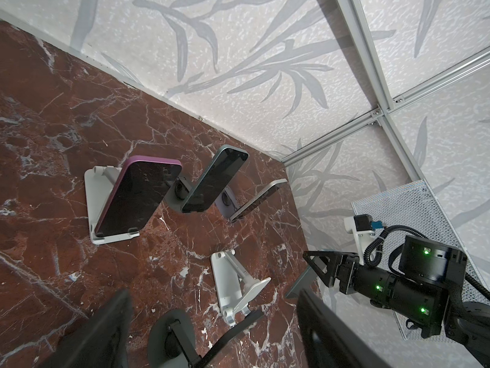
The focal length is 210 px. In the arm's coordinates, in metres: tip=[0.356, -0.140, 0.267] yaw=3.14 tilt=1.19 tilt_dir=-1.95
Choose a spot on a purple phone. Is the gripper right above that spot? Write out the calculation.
Purple phone: pixel (147, 177)
Where the gripper would land: (70, 320)
Gap right in the picture ≈ 0.006 m
Gap up in the picture ≈ 0.129 m
Picture right, in the arm's axes = (cos(yaw), sin(yaw)) = (cos(3.14), sin(3.14)) = (-1.000, 0.002)
Picture up, in the arm's axes = (-sin(yaw), cos(yaw)) = (-0.002, -1.000)
Move = gap right × picture right + gap up × picture up = 0.006 × (-1.000, 0.002) + 0.129 × (-0.002, -1.000) = (-0.006, -0.129) m
New position = tip + move = (0.356, -0.140) + (-0.006, -0.129) = (0.350, -0.269) m
Distance to move = √((-0.006)² + (-0.129)²) = 0.129 m
Lined up (within 0.02 m)? 0.129 ≥ 0.02, so no
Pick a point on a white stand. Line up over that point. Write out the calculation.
White stand: pixel (102, 175)
Where the gripper would land: (70, 320)
Gap right in the picture ≈ -0.018 m, ignoring height (the point only appears right of the landing spot because of the viewpoint)
Gap up in the picture ≈ 0.182 m
Picture right, in the arm's axes = (cos(yaw), sin(yaw)) = (cos(3.14), sin(3.14)) = (-1.000, 0.002)
Picture up, in the arm's axes = (-sin(yaw), cos(yaw)) = (-0.002, -1.000)
Move = gap right × picture right + gap up × picture up = -0.018 × (-1.000, 0.002) + 0.182 × (-0.002, -1.000) = (0.018, -0.182) m
New position = tip + move = (0.356, -0.140) + (0.018, -0.182) = (0.374, -0.322) m
Distance to move = √(0.018² + (-0.182)²) = 0.183 m
Lined up before the move (within 0.02 m)? 0.183 ≥ 0.02, so no
